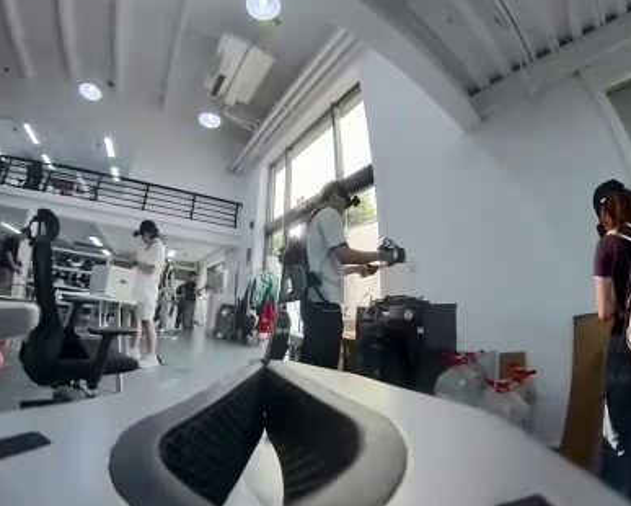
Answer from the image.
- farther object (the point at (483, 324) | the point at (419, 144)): The point at (419, 144).
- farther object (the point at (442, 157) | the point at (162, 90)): The point at (162, 90).
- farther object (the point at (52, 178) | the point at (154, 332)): The point at (52, 178).
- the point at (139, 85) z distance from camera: 461 cm.
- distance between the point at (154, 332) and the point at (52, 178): 562 cm.
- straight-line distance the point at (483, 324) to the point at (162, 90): 791 cm.
